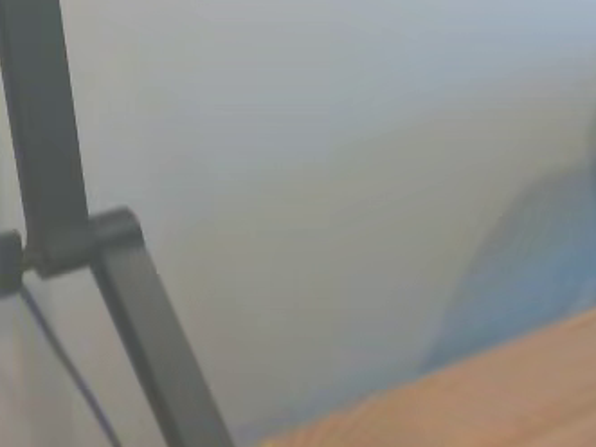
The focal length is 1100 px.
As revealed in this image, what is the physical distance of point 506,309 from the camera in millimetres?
1153

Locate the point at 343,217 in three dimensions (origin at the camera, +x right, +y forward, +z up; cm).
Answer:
(3.7, 92.5, 0.5)

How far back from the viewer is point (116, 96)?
2.375ft

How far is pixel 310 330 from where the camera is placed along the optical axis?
976 mm

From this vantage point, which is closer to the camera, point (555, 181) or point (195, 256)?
point (195, 256)

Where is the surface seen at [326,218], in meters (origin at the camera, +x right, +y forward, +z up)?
(0.024, 0.913, 0.004)

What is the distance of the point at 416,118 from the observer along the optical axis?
3.011 feet

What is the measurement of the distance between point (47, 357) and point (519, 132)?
1.558ft

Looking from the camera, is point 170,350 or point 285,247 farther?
point 285,247

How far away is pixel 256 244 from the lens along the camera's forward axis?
34.55 inches

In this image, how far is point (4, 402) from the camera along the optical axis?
0.783 meters

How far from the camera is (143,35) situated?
713 millimetres

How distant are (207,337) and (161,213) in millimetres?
144

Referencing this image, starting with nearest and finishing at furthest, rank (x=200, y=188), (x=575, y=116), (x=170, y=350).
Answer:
(x=170, y=350) → (x=200, y=188) → (x=575, y=116)

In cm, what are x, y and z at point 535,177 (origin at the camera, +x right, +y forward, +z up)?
(22.1, 106.3, 4.3)

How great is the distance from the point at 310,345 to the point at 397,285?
100mm

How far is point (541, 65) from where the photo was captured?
98.3cm

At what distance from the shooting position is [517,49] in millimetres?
953

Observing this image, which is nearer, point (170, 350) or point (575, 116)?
point (170, 350)

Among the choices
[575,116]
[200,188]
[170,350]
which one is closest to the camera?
[170,350]

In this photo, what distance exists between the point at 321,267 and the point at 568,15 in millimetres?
300

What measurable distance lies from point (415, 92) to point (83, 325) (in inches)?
12.78

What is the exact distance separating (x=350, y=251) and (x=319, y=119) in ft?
0.488
